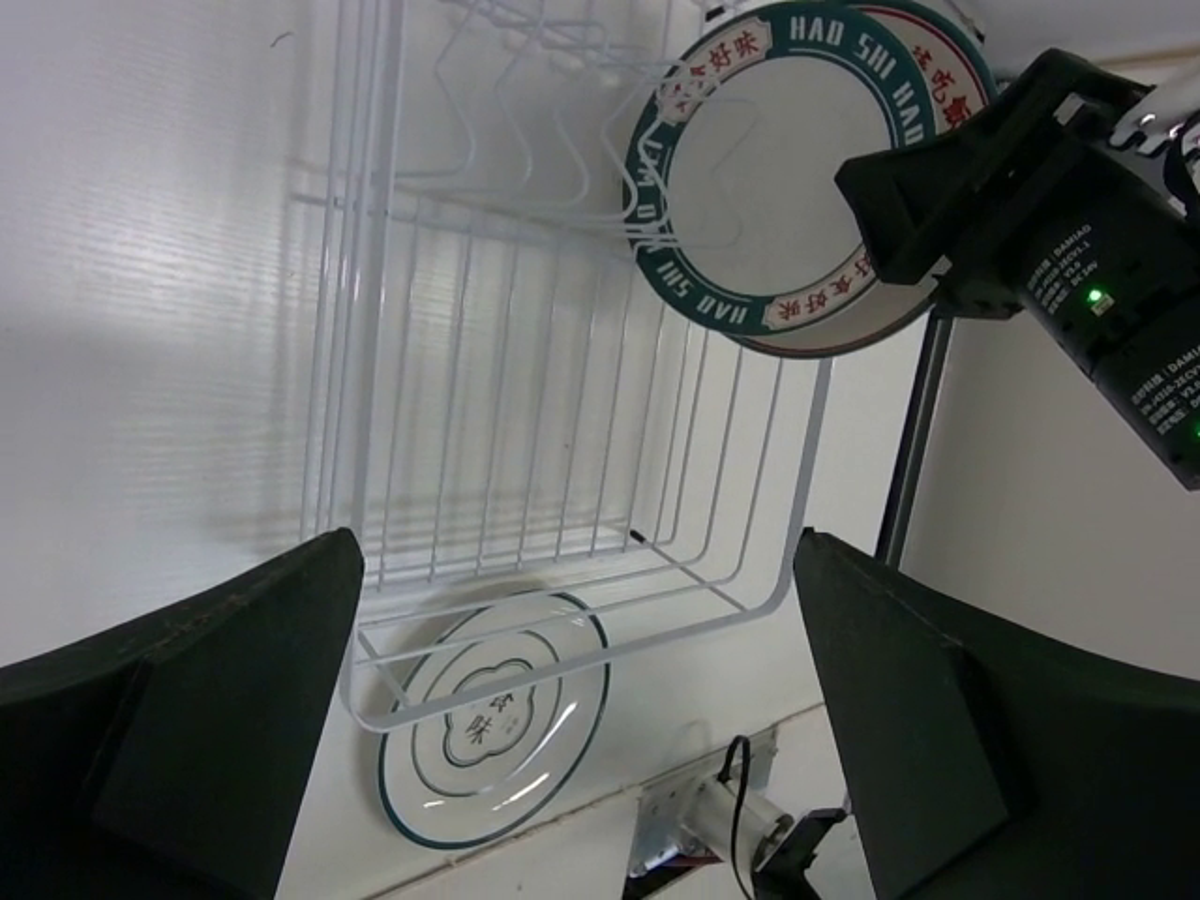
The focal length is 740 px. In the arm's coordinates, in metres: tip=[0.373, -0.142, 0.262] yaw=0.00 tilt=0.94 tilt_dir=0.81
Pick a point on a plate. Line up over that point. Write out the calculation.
Plate: pixel (473, 773)
Where the gripper would land: (207, 397)
Error right in the picture ≈ 0.130 m
Error up in the picture ≈ -0.271 m
Picture right, in the arm's axes = (cos(yaw), sin(yaw)) = (cos(0.00), sin(0.00)) = (1.000, 0.000)
Picture up, in the arm's axes = (-sin(yaw), cos(yaw)) = (0.000, 1.000)
Move = error right × picture right + error up × picture up = 0.130 × (1.000, 0.000) + (-0.271) × (0.000, 1.000) = (0.130, -0.271) m
Goal = tip + move = (0.373, -0.142) + (0.130, -0.271) = (0.503, -0.413) m
Length of the move = √(0.130² + (-0.271)²) = 0.301 m
Already lined up (within 0.02 m)? 0.301 ≥ 0.02, so no
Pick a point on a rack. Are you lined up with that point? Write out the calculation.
Rack: pixel (527, 430)
Where the gripper would land: (207, 397)
Error right in the picture ≈ 0.179 m
Error up in the picture ≈ -0.043 m
Picture right, in the arm's axes = (cos(yaw), sin(yaw)) = (cos(0.00), sin(0.00)) = (1.000, 0.000)
Picture up, in the arm's axes = (-sin(yaw), cos(yaw)) = (0.000, 1.000)
Move = error right × picture right + error up × picture up = 0.179 × (1.000, 0.000) + (-0.043) × (0.000, 1.000) = (0.179, -0.043) m
Goal = tip + move = (0.373, -0.142) + (0.179, -0.043) = (0.552, -0.185) m
Length of the move = √(0.179² + (-0.043)²) = 0.184 m
Lined up (within 0.02 m)? 0.184 ≥ 0.02, so no
